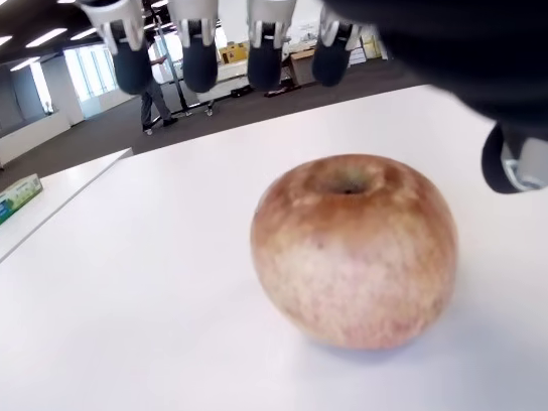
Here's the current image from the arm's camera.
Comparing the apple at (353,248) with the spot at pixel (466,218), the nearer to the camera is the apple at (353,248).
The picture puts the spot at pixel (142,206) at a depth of 419 mm.
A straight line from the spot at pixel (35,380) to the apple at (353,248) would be 181 mm long.
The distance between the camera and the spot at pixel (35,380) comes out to 181 mm.
